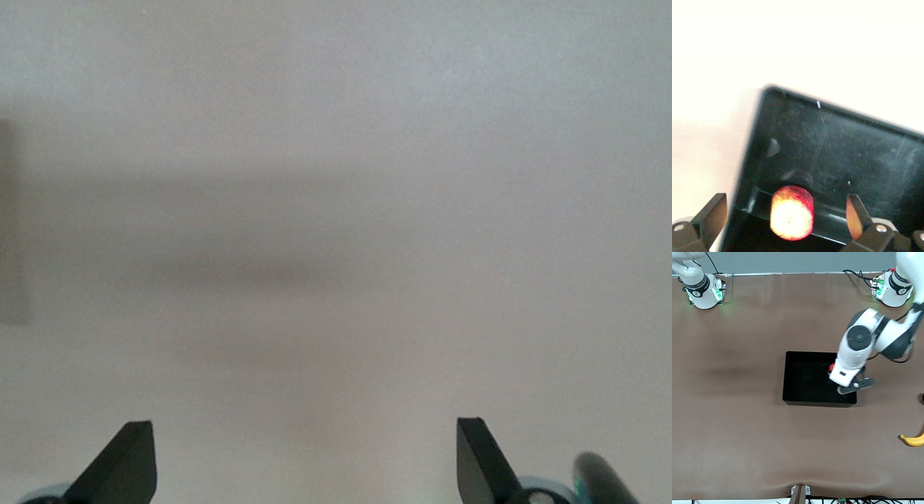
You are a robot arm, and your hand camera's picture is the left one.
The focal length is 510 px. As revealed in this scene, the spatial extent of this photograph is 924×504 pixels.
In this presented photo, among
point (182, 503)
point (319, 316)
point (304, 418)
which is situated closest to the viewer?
point (319, 316)

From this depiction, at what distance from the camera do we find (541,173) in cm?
53.6

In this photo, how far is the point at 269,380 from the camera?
2.068 ft

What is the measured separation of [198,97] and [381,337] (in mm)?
337

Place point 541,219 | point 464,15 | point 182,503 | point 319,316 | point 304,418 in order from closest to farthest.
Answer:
point 464,15 → point 541,219 → point 319,316 → point 304,418 → point 182,503

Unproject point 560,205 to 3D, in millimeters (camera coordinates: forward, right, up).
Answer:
(543, 239, 49)

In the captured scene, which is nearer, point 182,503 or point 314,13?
point 314,13

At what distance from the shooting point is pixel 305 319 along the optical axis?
1.982 feet

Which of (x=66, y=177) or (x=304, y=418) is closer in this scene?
(x=66, y=177)

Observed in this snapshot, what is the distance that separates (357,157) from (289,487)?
1.423 feet

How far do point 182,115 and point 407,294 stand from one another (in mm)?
317

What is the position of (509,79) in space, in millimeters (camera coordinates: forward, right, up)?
(513, 176, 176)

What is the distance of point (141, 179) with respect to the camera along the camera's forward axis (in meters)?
0.576

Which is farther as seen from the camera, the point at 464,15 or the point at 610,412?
the point at 610,412

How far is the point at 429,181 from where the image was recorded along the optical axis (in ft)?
1.799

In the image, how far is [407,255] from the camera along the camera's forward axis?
22.55 inches

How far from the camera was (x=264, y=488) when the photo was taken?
26.59 inches

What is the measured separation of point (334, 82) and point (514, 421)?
445mm

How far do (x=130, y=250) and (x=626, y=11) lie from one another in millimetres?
583

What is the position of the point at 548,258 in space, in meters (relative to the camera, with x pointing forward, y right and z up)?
(0.560, 0.233, -0.006)

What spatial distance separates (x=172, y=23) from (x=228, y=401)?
44.1cm

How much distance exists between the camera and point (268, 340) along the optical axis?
0.616 metres

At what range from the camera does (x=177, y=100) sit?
54.8 centimetres
